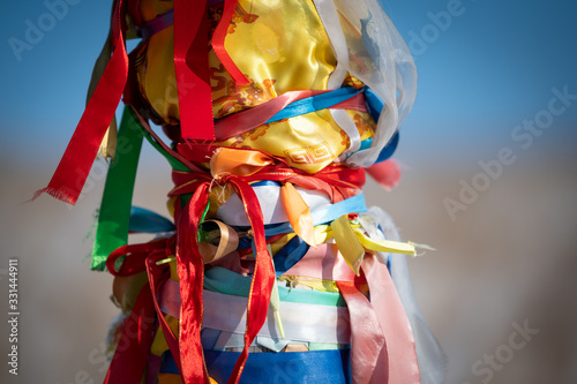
Q1. Would you say the surface at (x=279, y=225) sits under 50 inches away from the camera? True or false?
A1. true

Q2. From the camera's point of view, which is nearer: the light blue strip @ (x=326, y=213) or the green ribbon @ (x=118, y=192)?
A2. the light blue strip

Q3. What is the Euclidean distance between the red ribbon @ (x=156, y=281) and the light blue strip @ (x=326, y=213)? [inches]
A3. approximately 6.9 inches

Q4. Tell me the distance between the green ribbon @ (x=118, y=192) and the red satin ribbon @ (x=196, y=278). [inches]
A4. approximately 7.6 inches

Q5. The surface at (x=297, y=220) — depth? [inches]
A5. approximately 25.2 inches

Q6. Please tell me the depth of the red ribbon @ (x=156, y=281) as seen from the camera. [inches]
A6. approximately 27.3 inches

